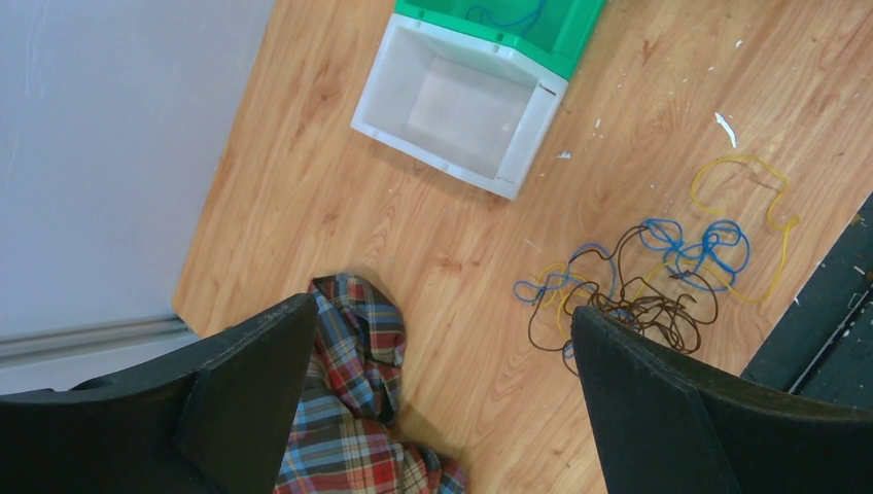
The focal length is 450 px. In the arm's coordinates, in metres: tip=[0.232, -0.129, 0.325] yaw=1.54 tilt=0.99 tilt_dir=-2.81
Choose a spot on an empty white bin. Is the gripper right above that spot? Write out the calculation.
Empty white bin: pixel (454, 170)
Spot straight below the gripper: (602, 280)
Error right in the image ≈ -0.117 m
Error up in the image ≈ 0.099 m
Image right, in the arm's axes = (cos(yaw), sin(yaw)) = (cos(1.54), sin(1.54)) = (0.031, 1.000)
Image up, in the arm's axes = (-sin(yaw), cos(yaw)) = (-1.000, 0.031)
Move = error right × image right + error up × image up = -0.117 × (0.031, 1.000) + 0.099 × (-1.000, 0.031) = (-0.103, -0.114) m
Goal = tip + move = (0.232, -0.129) + (-0.103, -0.114) = (0.129, -0.243) m
Length of the move = √((-0.103)² + (-0.114)²) = 0.154 m
Lined up (within 0.02 m)? 0.154 ≥ 0.02, so no
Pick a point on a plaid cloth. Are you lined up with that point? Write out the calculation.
Plaid cloth: pixel (349, 412)
Spot straight below the gripper: (602, 280)
Error right in the image ≈ -0.238 m
Error up in the image ≈ -0.143 m
Image right, in the arm's axes = (cos(yaw), sin(yaw)) = (cos(1.54), sin(1.54)) = (0.031, 1.000)
Image up, in the arm's axes = (-sin(yaw), cos(yaw)) = (-1.000, 0.031)
Move = error right × image right + error up × image up = -0.238 × (0.031, 1.000) + (-0.143) × (-1.000, 0.031) = (0.136, -0.242) m
Goal = tip + move = (0.232, -0.129) + (0.136, -0.242) = (0.368, -0.371) m
Length of the move = √(0.136² + (-0.242)²) = 0.278 m
Lined up (within 0.02 m)? 0.278 ≥ 0.02, so no
